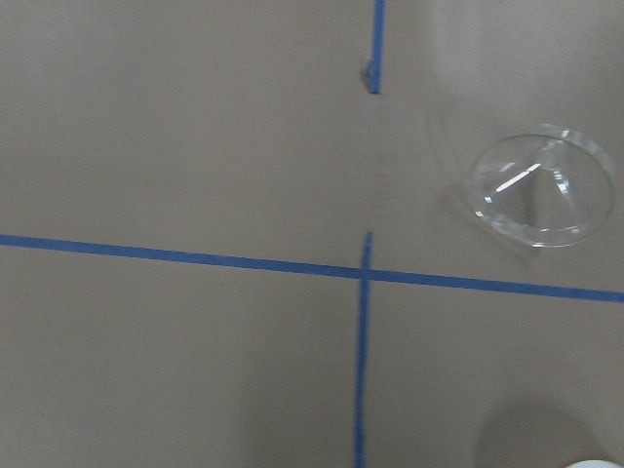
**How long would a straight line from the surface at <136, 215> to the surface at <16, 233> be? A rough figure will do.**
4 inches.

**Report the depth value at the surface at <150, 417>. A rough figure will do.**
16 inches.

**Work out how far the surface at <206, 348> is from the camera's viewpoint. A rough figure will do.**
16 inches.

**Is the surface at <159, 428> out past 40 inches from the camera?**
No.

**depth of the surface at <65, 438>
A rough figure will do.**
16 inches.

